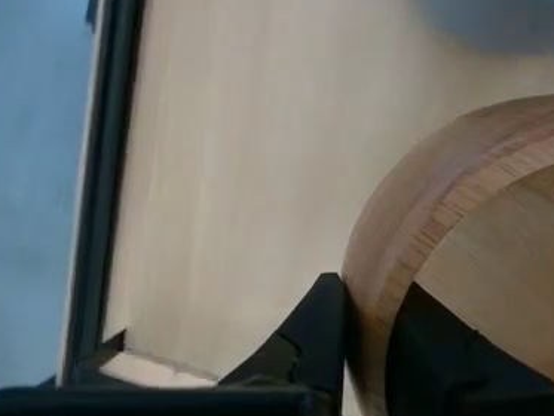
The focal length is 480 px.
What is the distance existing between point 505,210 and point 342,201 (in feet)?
0.244

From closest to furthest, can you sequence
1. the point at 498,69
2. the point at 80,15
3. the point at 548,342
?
the point at 548,342, the point at 498,69, the point at 80,15

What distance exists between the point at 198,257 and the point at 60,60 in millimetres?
1268

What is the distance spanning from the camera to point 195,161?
20.8 cm

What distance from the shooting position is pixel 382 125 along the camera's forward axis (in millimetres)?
186

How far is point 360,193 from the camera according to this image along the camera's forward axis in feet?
0.629

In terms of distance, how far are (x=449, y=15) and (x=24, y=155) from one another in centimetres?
139.9

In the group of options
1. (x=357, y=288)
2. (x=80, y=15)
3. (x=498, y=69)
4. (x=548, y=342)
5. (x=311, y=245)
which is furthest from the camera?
(x=80, y=15)

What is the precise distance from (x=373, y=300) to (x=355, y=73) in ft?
0.411

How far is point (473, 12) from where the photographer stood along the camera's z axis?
0.172m

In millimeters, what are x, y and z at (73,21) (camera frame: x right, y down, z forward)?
(-516, -476, 1270)

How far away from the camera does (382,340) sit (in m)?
0.083

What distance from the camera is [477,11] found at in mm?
172

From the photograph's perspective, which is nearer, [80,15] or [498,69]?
[498,69]

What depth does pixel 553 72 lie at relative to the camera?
6.57 inches

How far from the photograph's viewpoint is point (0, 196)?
139.4 centimetres

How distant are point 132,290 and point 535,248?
6.54 inches

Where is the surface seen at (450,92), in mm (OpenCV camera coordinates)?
(66, -44, 178)

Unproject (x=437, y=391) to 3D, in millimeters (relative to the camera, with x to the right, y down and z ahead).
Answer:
(20, 23, 59)

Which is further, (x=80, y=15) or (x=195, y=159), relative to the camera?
(x=80, y=15)

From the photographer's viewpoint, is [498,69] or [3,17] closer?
[498,69]

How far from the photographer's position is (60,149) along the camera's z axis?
4.349 feet
